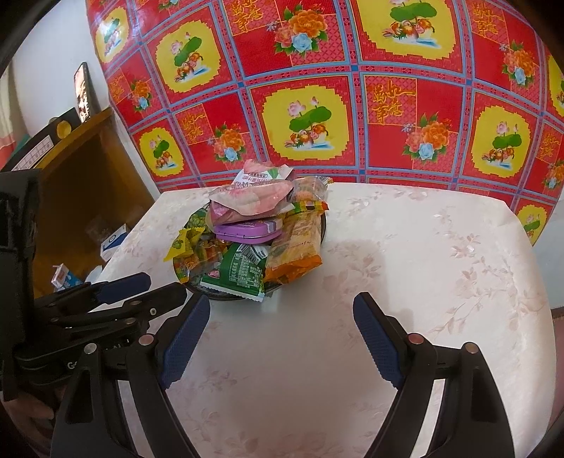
For the yellow packet seen at (183,243) to come late in a sideways sweep across the picture, which side should the sweep start on, right or left?
[a] right
[b] left
[a] right
On a slide of this picture viewed from its reverse side, which way from the orange packet seen at (298,247) is the yellow packet seen at (183,243), right or left?
[a] left
[b] right
[b] right
